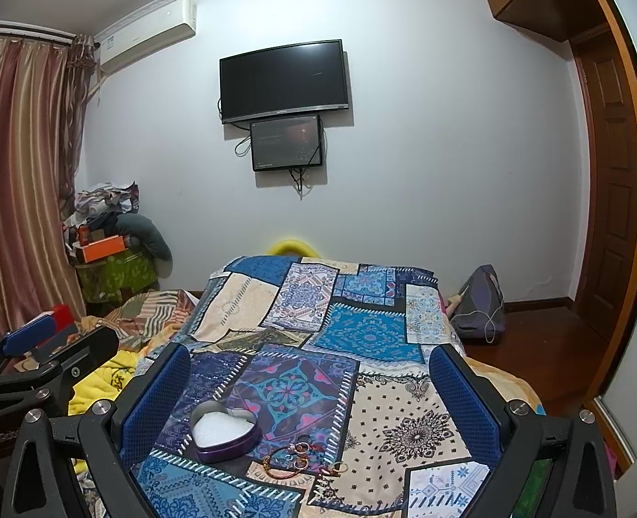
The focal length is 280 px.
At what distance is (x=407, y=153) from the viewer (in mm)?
1470

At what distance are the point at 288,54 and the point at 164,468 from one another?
1.790 m

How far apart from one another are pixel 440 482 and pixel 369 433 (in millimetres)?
153

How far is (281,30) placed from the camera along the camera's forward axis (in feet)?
4.315

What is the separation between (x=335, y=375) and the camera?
469mm

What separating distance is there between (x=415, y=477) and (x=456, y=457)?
0.055 m

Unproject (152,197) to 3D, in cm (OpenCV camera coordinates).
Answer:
(-115.4, -43.7, 171.0)

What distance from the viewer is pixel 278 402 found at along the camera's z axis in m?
0.413

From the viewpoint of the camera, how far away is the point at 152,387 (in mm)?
78

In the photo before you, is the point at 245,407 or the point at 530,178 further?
the point at 530,178

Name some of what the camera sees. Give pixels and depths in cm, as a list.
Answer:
- heart tin (223, 432): 32.0 cm

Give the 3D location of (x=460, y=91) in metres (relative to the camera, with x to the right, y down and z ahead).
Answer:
(0.848, -0.990, 1.312)

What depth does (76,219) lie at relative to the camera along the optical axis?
4.872 feet

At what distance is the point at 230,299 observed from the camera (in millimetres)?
830

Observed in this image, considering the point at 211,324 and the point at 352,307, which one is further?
the point at 352,307

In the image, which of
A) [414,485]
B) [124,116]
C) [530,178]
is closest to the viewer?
[414,485]

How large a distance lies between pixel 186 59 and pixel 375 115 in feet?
4.313

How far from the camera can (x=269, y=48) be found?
1308 mm
